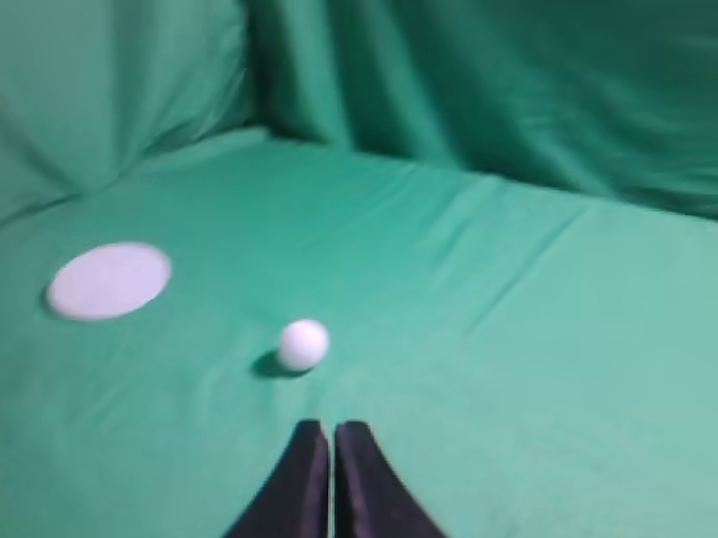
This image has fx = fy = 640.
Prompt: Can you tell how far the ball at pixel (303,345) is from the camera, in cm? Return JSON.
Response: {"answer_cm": 52.0}

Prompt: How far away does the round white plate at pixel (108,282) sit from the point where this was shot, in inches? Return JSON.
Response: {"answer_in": 27.6}

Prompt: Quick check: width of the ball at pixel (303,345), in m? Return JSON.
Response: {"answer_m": 0.040}

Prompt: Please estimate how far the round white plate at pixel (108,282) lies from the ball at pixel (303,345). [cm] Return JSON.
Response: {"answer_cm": 28.8}

